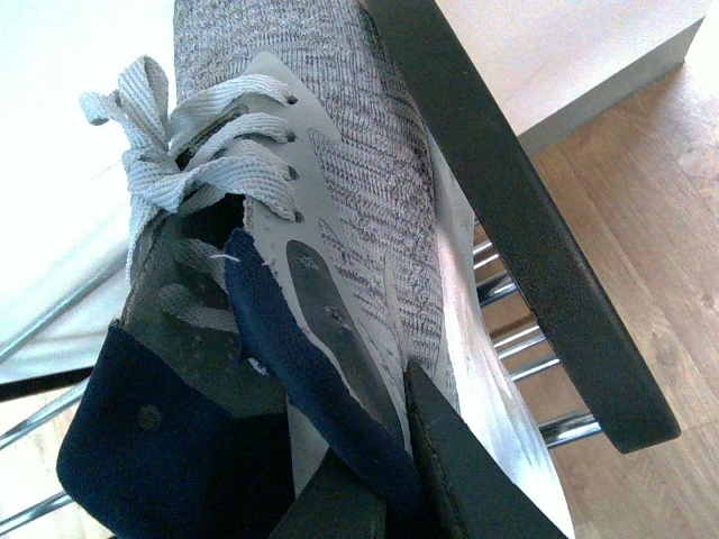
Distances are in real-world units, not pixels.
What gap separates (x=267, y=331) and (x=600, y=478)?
66.3 cm

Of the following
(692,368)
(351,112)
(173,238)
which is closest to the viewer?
(173,238)

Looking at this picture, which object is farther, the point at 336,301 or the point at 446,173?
the point at 446,173

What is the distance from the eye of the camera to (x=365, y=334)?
0.278 feet

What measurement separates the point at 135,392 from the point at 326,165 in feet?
0.217

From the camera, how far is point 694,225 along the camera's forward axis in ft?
1.885

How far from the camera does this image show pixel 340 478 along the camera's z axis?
0.063 m

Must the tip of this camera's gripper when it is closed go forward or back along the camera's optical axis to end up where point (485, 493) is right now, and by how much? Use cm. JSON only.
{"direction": "back", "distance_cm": 3.8}

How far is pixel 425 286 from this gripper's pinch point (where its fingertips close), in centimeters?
2.9

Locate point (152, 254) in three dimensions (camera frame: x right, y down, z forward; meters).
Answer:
(-0.041, -0.004, 0.089)

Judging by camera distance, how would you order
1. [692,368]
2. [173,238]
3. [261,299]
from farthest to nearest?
[692,368] → [173,238] → [261,299]

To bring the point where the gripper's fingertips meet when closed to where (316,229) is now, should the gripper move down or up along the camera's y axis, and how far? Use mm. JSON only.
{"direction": "up", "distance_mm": 32}

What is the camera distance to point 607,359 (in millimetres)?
129

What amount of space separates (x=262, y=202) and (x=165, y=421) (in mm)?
44

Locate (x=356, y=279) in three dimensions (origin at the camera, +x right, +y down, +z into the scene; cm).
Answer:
(-0.1, 0.1, 9.5)

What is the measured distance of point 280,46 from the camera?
0.130m

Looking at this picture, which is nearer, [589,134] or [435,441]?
[435,441]

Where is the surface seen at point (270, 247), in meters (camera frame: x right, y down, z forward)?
(-0.016, -0.005, 0.079)

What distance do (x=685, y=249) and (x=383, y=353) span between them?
0.648m

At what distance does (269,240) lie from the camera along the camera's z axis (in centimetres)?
8.0

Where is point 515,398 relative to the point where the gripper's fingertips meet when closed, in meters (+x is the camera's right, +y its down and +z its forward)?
(0.039, 0.015, 0.035)

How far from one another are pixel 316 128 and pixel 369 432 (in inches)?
3.10

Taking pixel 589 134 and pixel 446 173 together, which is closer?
pixel 446 173

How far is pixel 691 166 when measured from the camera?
0.581 m

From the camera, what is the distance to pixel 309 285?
79 millimetres

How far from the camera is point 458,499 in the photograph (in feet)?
0.200

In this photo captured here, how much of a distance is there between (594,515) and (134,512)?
26.36 inches
